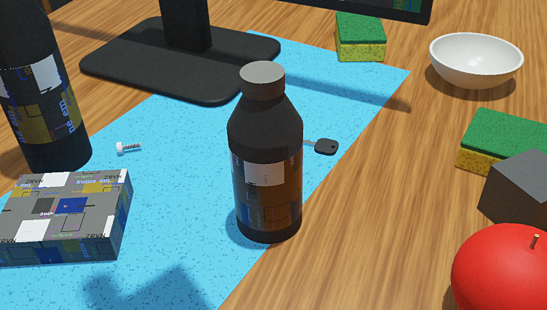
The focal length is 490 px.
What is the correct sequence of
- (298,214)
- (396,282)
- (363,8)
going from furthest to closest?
(363,8) → (298,214) → (396,282)

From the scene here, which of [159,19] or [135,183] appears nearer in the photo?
[135,183]

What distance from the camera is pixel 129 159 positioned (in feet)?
1.572

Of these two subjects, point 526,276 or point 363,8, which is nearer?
point 526,276

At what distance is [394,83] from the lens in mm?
574

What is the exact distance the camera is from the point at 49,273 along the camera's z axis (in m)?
0.375

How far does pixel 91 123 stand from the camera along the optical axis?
20.85 inches

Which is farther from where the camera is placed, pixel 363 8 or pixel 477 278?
pixel 363 8

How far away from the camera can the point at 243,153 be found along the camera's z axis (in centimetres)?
33.8

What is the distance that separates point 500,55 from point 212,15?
404 millimetres

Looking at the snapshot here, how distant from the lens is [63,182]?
41.3 cm

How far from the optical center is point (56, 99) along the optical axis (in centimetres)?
42.2

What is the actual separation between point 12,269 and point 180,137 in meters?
0.195

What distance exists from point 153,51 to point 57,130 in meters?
0.229

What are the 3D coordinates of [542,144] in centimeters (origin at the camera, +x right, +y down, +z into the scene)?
(23.7, -0.9, 43.3)

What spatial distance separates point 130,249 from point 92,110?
0.719 feet

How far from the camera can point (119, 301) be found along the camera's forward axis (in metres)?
0.354

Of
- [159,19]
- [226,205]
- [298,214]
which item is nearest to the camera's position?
[298,214]

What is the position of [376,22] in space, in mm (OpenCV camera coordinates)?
(133, -171, 632)

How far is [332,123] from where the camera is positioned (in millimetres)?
515

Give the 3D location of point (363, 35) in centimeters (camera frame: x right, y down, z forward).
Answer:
(11.1, -14.7, 60.5)

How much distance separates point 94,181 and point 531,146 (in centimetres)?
37.9

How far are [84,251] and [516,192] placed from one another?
13.01 inches
